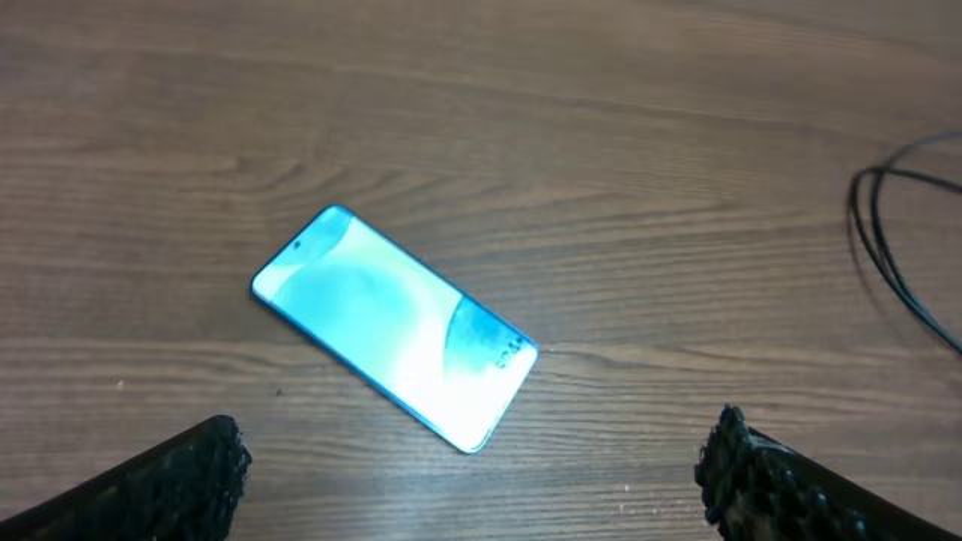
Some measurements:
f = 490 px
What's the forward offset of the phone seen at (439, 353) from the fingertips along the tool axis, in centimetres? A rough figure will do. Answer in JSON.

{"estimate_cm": 16}

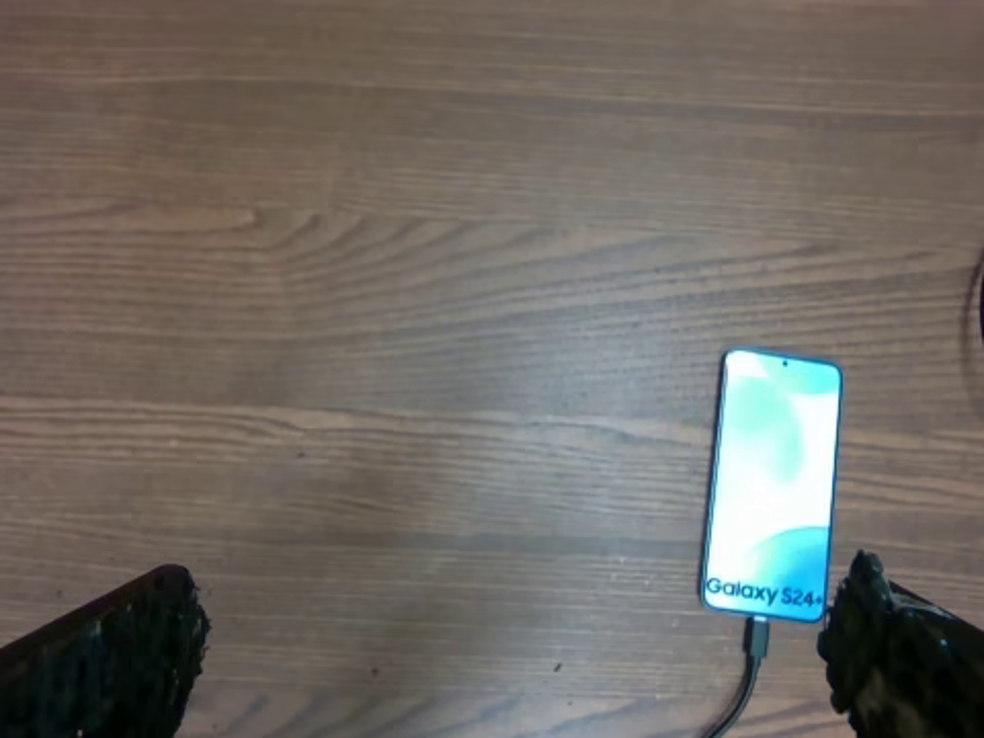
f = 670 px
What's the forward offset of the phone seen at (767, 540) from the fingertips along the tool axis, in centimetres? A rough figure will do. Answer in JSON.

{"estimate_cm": 24}

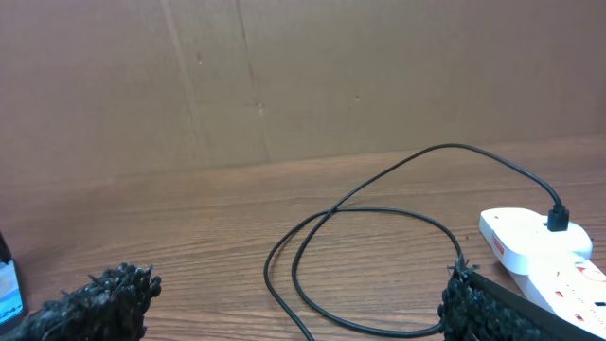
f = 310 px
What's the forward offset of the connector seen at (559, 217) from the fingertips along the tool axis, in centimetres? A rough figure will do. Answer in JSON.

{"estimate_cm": 15}

